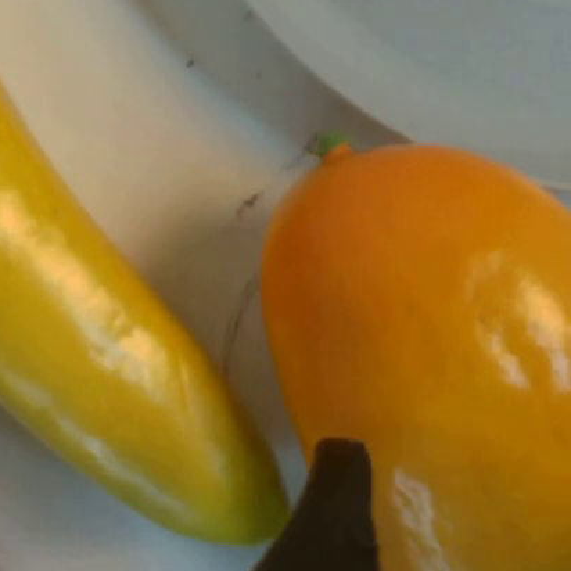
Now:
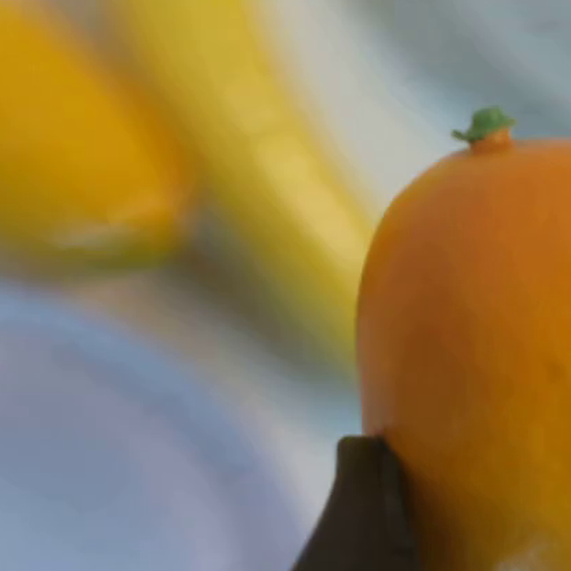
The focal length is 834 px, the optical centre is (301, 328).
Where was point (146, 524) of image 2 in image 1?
out of view
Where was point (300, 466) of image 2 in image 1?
out of view
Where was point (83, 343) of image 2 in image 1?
out of view
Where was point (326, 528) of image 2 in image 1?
on the gripper
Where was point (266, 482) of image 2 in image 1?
out of view
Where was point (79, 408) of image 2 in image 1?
out of view
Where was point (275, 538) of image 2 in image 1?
out of view
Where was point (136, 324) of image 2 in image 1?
out of view
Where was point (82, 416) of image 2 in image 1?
out of view
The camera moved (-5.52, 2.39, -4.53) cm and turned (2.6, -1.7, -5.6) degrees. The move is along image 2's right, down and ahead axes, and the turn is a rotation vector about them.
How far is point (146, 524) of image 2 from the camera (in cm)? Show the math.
Match in image 1: out of view, so can't triangulate
Depth: about 24.1 cm
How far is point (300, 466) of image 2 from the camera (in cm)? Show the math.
Match in image 1: out of view, so can't triangulate
Depth: about 23.6 cm
